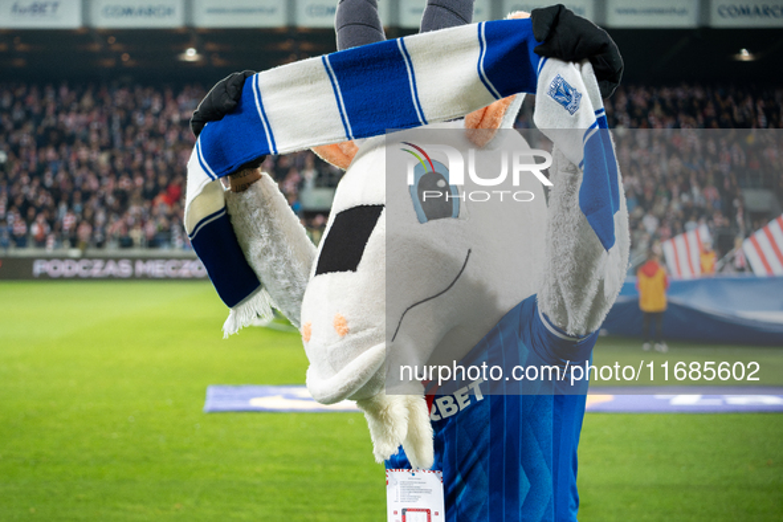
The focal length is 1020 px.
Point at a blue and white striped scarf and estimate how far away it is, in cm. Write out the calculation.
Location: (365, 114)
Endpoints: (190, 182), (575, 66)
Size in the image = √((575 − 190)² + (182 − 66)²) = 402 px
Actual size ≈ 75.0 cm
Distance = focal length × actual size ÷ size in the image = 1020 × 75.0 ÷ 402 = 190.3 cm
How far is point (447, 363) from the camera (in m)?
2.002
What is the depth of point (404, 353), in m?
1.886
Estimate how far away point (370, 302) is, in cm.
187.3
